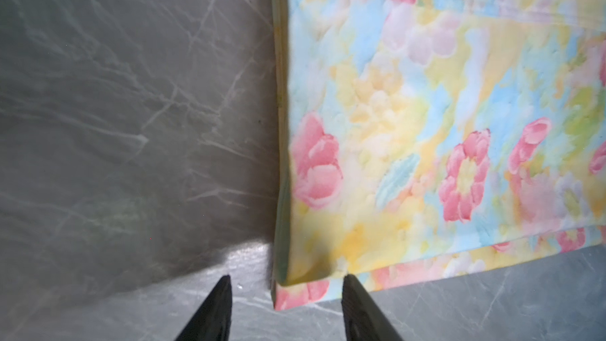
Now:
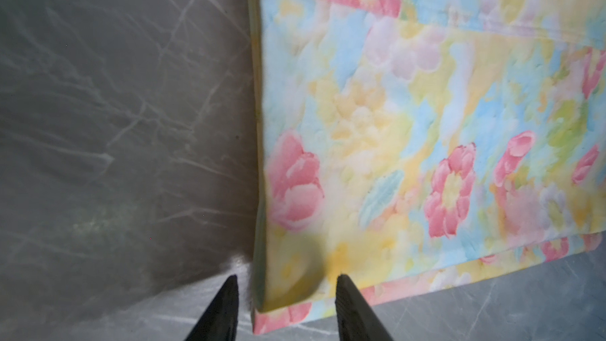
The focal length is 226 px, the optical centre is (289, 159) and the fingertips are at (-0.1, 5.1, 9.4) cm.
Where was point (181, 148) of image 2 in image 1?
[208, 130]
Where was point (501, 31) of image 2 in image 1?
[517, 17]
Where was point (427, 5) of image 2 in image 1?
out of view
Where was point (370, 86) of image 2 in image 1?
[387, 71]
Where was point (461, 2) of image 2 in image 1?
out of view
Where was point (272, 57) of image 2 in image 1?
[297, 41]
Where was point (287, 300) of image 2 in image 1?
[308, 275]
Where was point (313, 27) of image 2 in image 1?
[335, 12]
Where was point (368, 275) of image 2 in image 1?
[384, 255]
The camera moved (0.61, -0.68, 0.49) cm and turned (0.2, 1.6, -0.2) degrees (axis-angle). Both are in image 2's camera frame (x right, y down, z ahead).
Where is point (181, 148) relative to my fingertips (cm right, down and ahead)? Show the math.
Match in image 1: (208, 130)
Lens distortion: small
Without the rotation = (208, 130) rotated by (-0.2, -1.6, 0.2) degrees = (201, 130)
Parallax in x = 201 − 181 = 20 px
Pixels from centre = 201 − 289 = -88 px
Depth = (focal length × move right − pixels from centre × move ahead) ÷ parallax = (226 × 0.61 − (-88) × 0.49) ÷ 20 = (137.86 − (-43.12)) ÷ 20 = 180.98 ÷ 20 = 9.0 cm
Right of the camera = (x − centre x) × depth ÷ focal length = (181 − 289) × 9.0 ÷ 226 = -4.3 cm
Down from the camera = (y − centre y) × depth ÷ focal length = (148 − 159) × 9.0 ÷ 226 = -0.4 cm
From the fingertips = (right, down, depth) − fingertips = (-4.3, -0.4, 9.0) − (-0.1, 5.1, 9.4) = (-4.2, -5.5, -0.4) cm
Between the fingers? no
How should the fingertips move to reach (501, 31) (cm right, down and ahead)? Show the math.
Match in image 1: (517, 17)
Lens distortion: small
Without the rotation = (517, 17) rotated by (-0.2, -1.6, 0.2) degrees = (505, 23)
Parallax in y = 23 − 31 = -8 px, too small to triangulate
Depth ≈ 11.8 cm
Right of the camera ≈ 11.2 cm
Down from the camera ≈ -6.3 cm
From the fingertips = (right, down, depth) − fingertips = (11.2, -6.3, 11.8) − (-0.1, 5.1, 9.4) = (11.3, -11.4, 2.4) cm
Between the fingers? no
